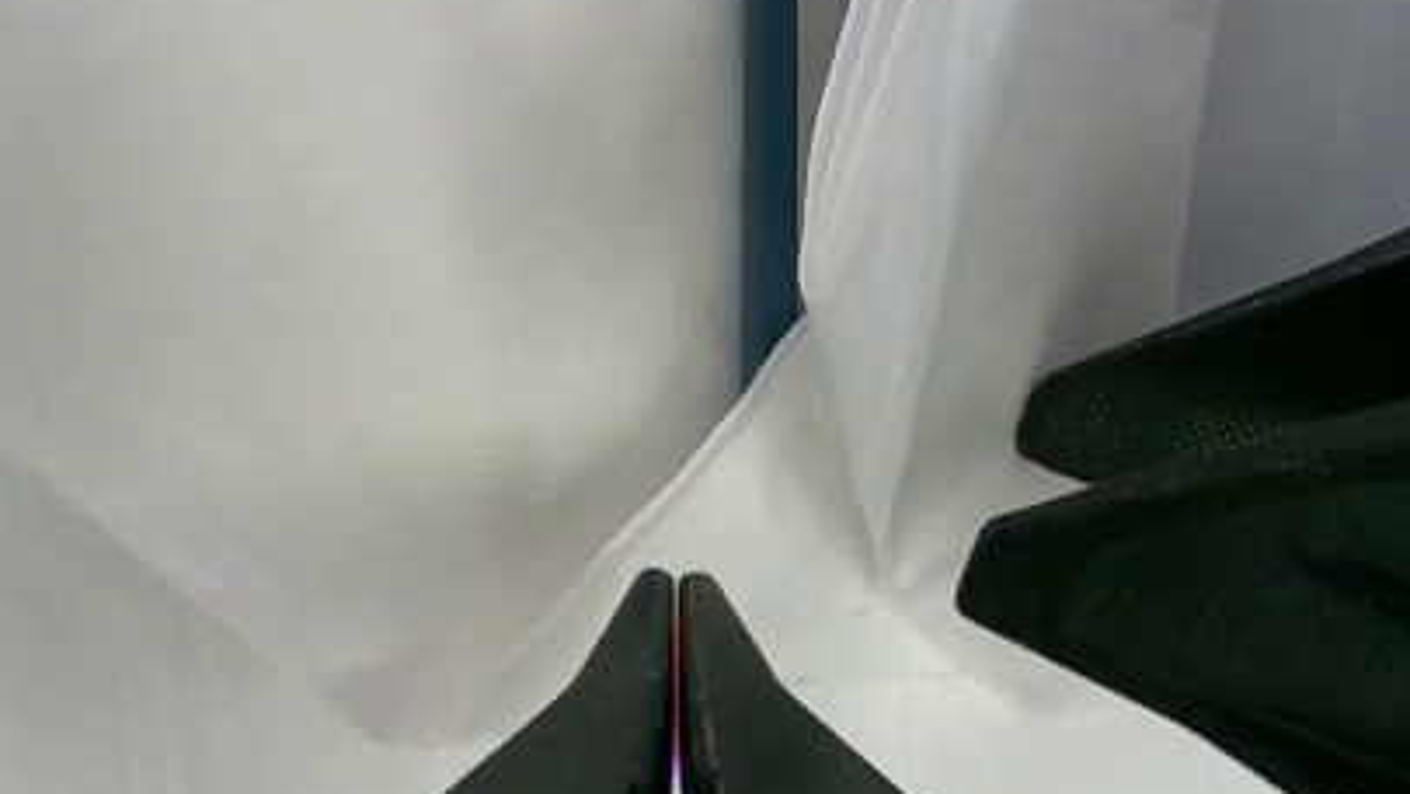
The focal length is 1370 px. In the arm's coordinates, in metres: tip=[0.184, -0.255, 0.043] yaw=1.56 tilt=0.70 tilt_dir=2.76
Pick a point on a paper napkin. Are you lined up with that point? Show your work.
Paper napkin: at (280, 137)
Going straight down, the gripper lands at: (607, 550)
Offset right in the picture ≈ -0.037 m
Offset up in the picture ≈ 0.052 m
Picture right, in the arm's axes = (cos(yaw), sin(yaw)) = (cos(1.56), sin(1.56)) = (0.011, 1.000)
Picture up, in the arm's axes = (-sin(yaw), cos(yaw)) = (-1.000, 0.011)
Move = offset right * picture right + offset up * picture up = -0.037 * (0.011, 1.000) + 0.052 * (-1.000, 0.011) = (-0.052, -0.036) m
Target = tip + move = (0.184, -0.255) + (-0.052, -0.036) = (0.132, -0.291) m
Distance to move = sqrt((-0.052)^2 + (-0.036)^2) = 0.063 m
Lined up (within 0.02 m)? 0.063 >= 0.02, so no
